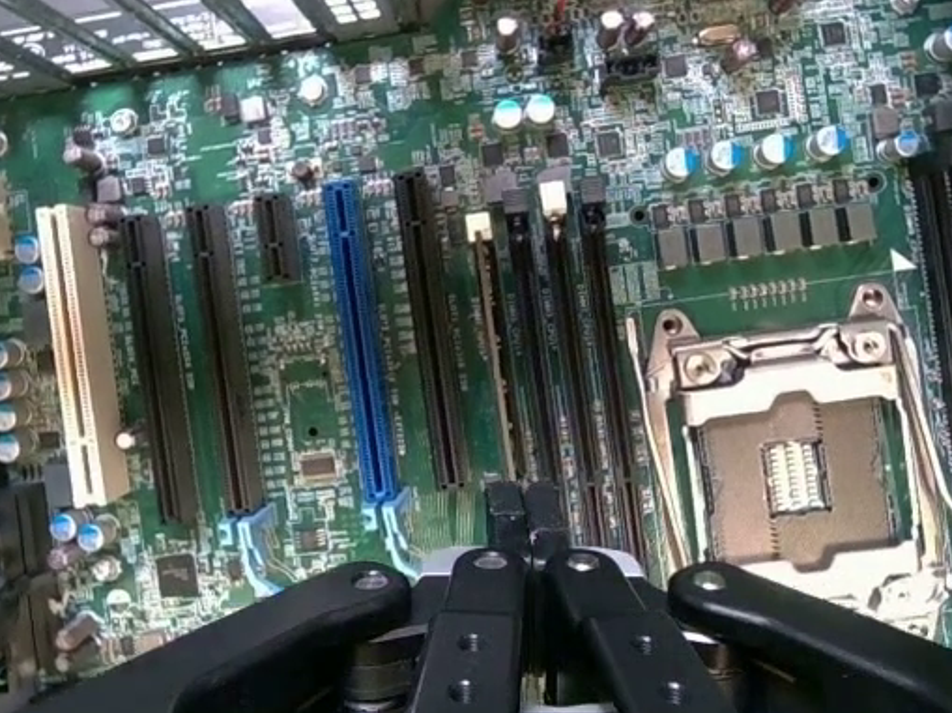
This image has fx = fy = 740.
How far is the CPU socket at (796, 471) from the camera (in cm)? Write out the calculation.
True span ≈ 7.4 cm
Edges: (662, 489), (937, 454)
Span in the image = √((937 - 662)² + (489 - 454)²) = 277 px
Depth = focal length × true span / span in the image = 740 × 7.4 / 277 = 19.8 cm
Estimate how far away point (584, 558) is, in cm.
11.7
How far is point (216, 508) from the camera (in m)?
0.217
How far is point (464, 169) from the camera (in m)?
0.213
